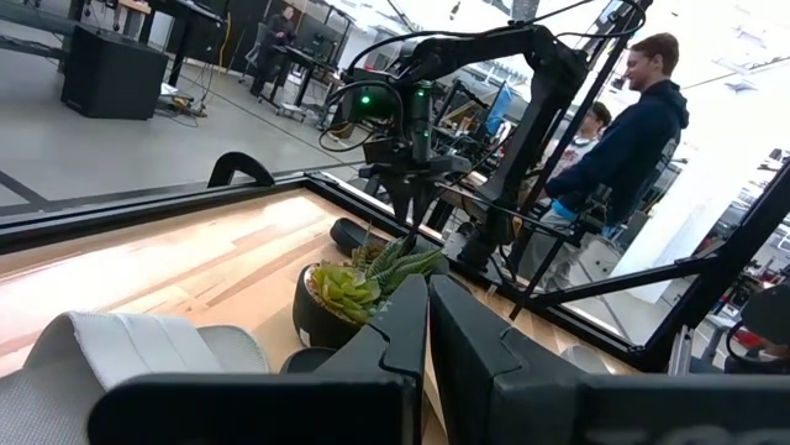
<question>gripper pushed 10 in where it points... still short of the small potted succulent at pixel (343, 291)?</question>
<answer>no</answer>
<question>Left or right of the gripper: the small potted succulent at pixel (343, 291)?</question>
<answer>left</answer>
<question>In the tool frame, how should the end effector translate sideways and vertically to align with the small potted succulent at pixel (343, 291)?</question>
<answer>left: 2.3 in / down: 4.7 in</answer>
